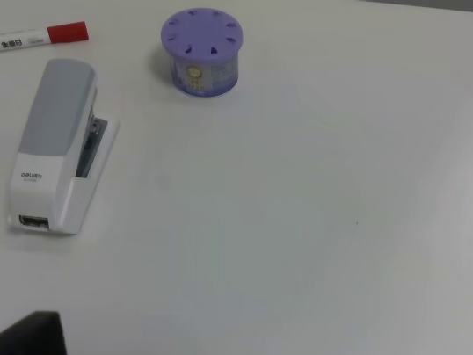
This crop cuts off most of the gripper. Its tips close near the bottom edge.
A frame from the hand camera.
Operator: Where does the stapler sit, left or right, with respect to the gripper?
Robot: left
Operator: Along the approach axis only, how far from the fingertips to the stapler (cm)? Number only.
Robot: 28.4
